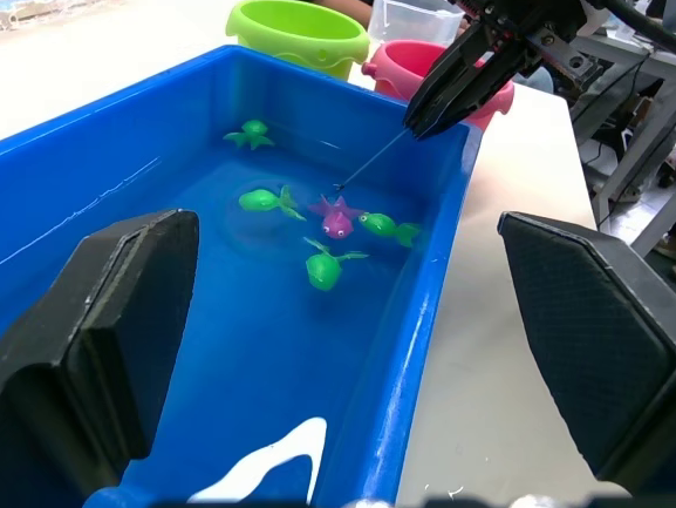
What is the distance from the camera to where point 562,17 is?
0.22 metres

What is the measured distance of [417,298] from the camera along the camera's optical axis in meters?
0.17

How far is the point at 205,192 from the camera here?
0.982 feet

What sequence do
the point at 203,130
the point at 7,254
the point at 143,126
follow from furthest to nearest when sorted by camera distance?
the point at 203,130
the point at 143,126
the point at 7,254

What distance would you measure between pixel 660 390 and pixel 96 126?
24.0cm

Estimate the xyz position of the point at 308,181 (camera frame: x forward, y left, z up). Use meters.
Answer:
(0.332, 0.021, 0.052)

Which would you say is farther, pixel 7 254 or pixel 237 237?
pixel 237 237

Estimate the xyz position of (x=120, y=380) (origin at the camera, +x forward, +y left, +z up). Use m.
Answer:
(0.061, 0.029, -0.017)

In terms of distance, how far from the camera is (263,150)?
35.3 cm

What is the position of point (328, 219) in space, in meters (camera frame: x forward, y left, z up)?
(0.293, 0.006, 0.022)

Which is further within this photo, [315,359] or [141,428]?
[315,359]

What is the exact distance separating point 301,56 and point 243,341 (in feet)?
0.72

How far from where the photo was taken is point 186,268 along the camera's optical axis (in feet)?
0.30

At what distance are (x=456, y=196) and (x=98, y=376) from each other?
193 mm

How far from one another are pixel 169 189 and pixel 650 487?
0.29 meters

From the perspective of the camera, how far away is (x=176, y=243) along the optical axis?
3.20 inches

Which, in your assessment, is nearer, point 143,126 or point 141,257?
point 141,257

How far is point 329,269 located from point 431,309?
0.289 ft

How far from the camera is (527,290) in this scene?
0.297 feet

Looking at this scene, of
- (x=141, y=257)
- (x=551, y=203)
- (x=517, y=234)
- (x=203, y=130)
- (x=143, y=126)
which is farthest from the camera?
(x=551, y=203)

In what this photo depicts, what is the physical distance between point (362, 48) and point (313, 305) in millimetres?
222

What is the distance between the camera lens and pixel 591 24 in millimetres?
226

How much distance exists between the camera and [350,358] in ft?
0.72
